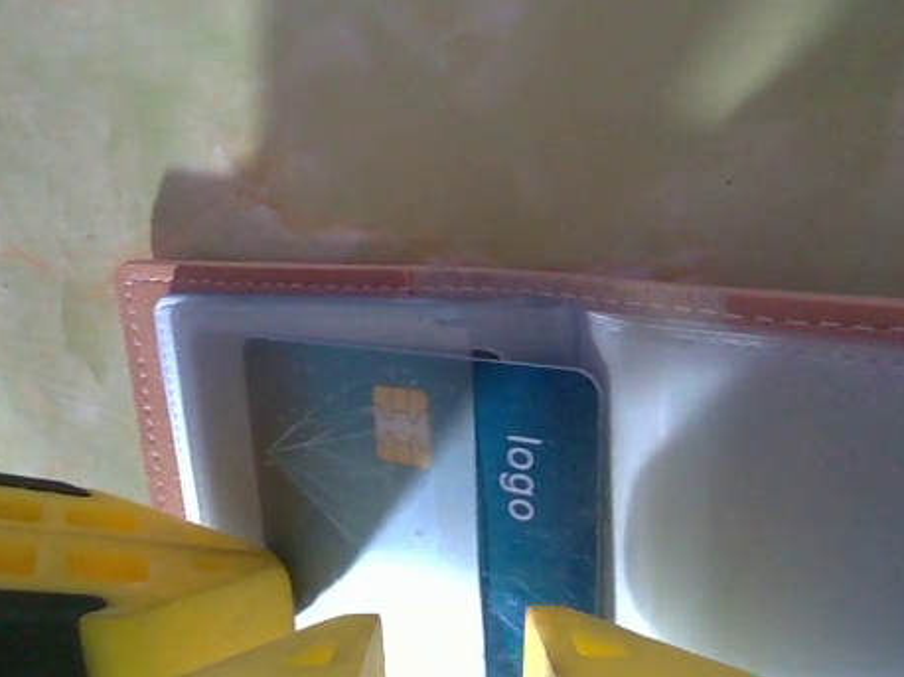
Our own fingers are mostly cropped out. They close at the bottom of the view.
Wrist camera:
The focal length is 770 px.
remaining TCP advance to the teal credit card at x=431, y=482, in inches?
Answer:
0.7 inches
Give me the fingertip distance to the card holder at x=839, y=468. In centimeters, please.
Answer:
4.9 centimeters
